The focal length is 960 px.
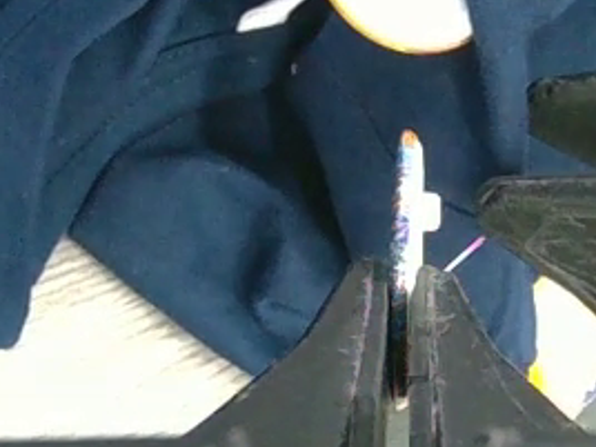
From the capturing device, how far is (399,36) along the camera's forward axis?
0.583ft

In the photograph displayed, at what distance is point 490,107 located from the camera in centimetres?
19.0

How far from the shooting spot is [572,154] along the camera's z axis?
0.220 meters

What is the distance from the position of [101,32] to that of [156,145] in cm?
4.3

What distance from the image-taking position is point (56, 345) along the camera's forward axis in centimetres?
23.6

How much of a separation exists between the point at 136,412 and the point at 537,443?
0.747ft

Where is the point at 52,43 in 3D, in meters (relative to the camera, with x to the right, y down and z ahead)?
(-0.048, -0.036, 0.197)

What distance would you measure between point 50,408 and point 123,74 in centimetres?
8.3

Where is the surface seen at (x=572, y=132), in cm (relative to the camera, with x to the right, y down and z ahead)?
(6.3, -2.1, 21.5)

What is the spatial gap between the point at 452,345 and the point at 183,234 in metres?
0.145

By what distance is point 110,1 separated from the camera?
20.8cm

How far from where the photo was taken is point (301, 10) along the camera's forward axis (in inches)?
9.76

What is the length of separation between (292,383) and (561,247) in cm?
11.0

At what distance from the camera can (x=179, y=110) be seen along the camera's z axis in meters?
0.241

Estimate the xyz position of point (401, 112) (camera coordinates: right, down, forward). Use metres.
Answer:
(0.023, -0.025, 0.210)

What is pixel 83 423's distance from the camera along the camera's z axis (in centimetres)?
24.3

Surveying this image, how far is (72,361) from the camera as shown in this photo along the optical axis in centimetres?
23.9

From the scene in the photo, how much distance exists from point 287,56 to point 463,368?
0.169 meters
